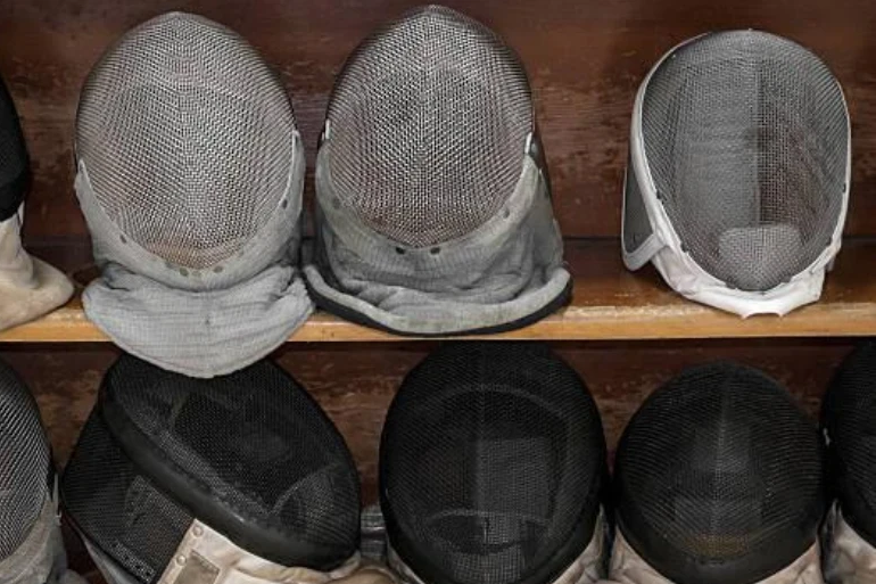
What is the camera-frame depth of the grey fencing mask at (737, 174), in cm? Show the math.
Edges: (742, 30), (742, 317)
True span parallel to the image plane ≈ 33.1 cm
Span in pixels = 317 − 30 = 287 px
Focal length ≈ 1310 px
Depth = focal length × true span ÷ span in pixels = 1310 × 33.1 ÷ 287 = 151.1 cm
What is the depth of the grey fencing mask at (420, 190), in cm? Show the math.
Edges: (437, 6), (437, 336)
True span parallel to the image plane ≈ 37.1 cm
Span in pixels = 336 − 6 = 330 px
Depth = focal length × true span ÷ span in pixels = 1310 × 37.1 ÷ 330 = 147.3 cm
